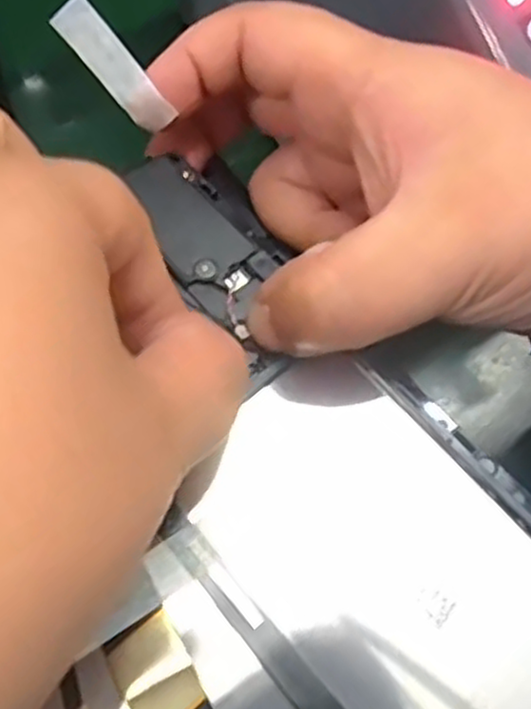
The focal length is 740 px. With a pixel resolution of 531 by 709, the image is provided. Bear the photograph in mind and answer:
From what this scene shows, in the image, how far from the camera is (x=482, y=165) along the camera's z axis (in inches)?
5.78

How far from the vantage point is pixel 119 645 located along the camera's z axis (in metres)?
0.142

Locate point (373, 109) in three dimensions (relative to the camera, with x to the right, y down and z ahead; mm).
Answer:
(23, -52, 156)

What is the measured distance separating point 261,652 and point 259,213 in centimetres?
11.0

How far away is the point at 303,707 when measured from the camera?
0.140 metres

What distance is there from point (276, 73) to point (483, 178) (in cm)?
5.5

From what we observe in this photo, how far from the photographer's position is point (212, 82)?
17.8cm

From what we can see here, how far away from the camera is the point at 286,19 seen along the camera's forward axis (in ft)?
0.553

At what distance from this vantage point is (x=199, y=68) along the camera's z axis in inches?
6.90

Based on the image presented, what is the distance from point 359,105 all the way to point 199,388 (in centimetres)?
7.2

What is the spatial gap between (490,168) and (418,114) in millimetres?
19

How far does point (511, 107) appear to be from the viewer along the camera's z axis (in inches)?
6.15

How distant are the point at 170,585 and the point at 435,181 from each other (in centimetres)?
9.4

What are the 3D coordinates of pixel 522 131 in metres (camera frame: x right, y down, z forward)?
(0.052, -0.046, 0.153)

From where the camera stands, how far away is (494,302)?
15.0 cm

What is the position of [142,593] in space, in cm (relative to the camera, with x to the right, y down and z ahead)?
(-2.4, 4.6, 14.5)

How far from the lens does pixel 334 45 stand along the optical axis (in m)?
0.163

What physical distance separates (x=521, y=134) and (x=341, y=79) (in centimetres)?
3.9
